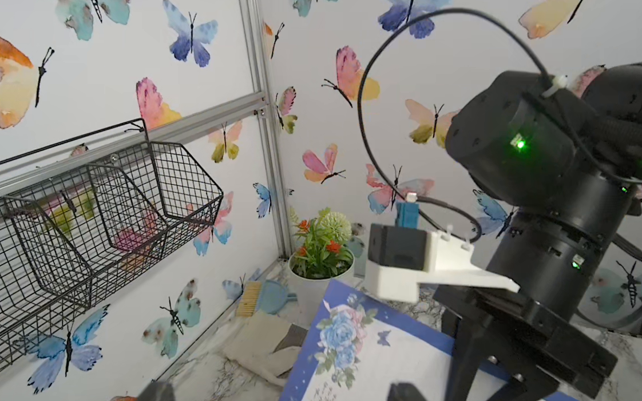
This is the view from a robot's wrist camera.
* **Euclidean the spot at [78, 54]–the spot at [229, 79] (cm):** 33.1
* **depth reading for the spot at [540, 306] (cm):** 23.2
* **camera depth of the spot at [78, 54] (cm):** 50.1
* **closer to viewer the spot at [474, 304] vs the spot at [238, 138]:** spot at [474, 304]
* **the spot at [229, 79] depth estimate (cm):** 79.3
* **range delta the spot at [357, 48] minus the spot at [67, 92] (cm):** 27.7
